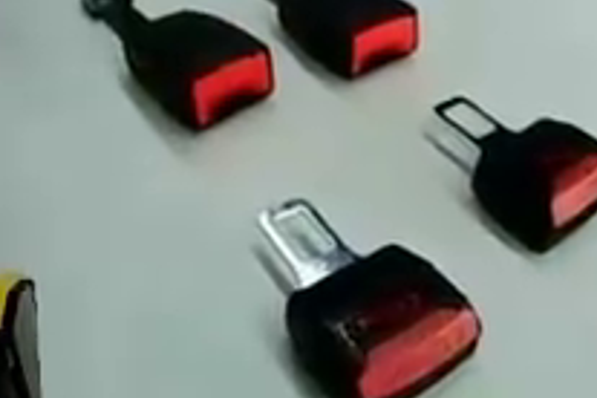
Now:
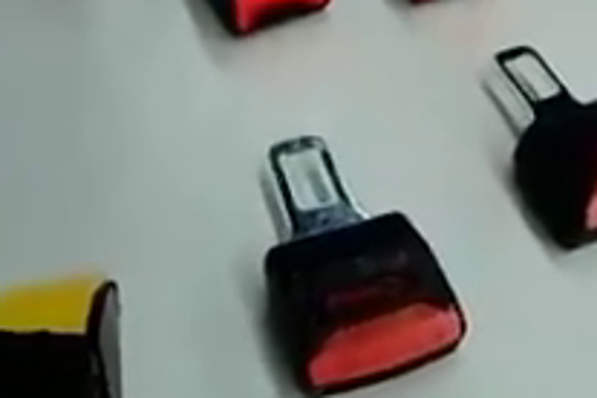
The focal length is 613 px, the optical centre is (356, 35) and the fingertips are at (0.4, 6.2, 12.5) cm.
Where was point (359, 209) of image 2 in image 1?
[355, 249]
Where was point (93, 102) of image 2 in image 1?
[74, 205]
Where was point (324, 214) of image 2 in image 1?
[326, 260]
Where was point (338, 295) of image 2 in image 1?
[366, 318]
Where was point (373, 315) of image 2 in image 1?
[403, 328]
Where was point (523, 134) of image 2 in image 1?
[474, 168]
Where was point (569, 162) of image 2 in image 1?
[524, 177]
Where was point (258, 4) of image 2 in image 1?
[214, 96]
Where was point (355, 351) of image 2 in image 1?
[393, 363]
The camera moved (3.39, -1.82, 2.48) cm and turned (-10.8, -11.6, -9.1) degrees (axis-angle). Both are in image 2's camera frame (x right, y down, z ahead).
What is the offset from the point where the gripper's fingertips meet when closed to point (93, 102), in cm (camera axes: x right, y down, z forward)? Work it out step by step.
Same point in image 1: (74, 205)
Lens distortion: too large to triangulate
Depth ≈ 24.1 cm
Right of the camera ≈ -11.1 cm
Down from the camera ≈ 2.8 cm
From the fingertips = (right, down, depth) - fingertips = (-11.1, 2.8, 24.1) - (0.4, 6.2, 12.5) = (-11.5, -3.4, 11.6) cm
Is that point where the fingertips would close? no
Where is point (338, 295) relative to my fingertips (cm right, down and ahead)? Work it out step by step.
Same point in image 1: (366, 318)
Lens distortion: significant, but it mostly cancels in the depth
Corrected for the turn = (366, 318) rotated by (10.8, 11.6, 9.1) degrees = (453, 199)
Parallax in x = 453 - 338 = 115 px
Pixels from centre = 453 - 356 = 97 px
Depth = (focal length × move right - pixels from centre × move ahead) / parallax = (613 × 3.39 - 97 × 2.48) / 115 = (2078.07 - 240.56) / 115 = 1837.51 / 115 = 16.0 cm
Right of the camera ≈ -0.5 cm
Down from the camera ≈ 7.2 cm
From the fingertips = (right, down, depth) - fingertips = (-0.5, 7.2, 16.0) - (0.4, 6.2, 12.5) = (-0.9, 1.0, 3.5) cm
Is that point where the fingertips would close? no
